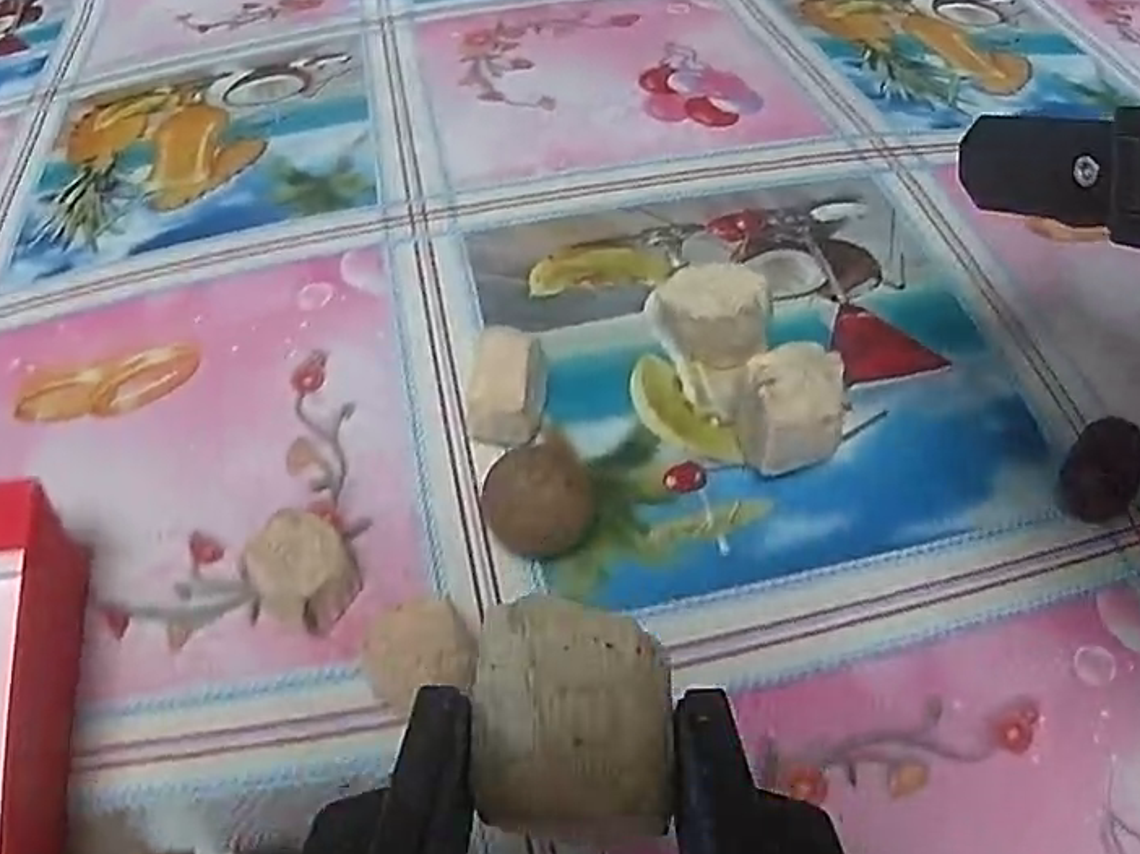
1. Suppose a laser rangefinder on the camera measures both. Which reflection returns later, the beige chunk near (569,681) or the tan round ball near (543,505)?
the tan round ball
2. A robot reported the tan round ball as the less distant object compared with the beige chunk. Was that report accurate?
no
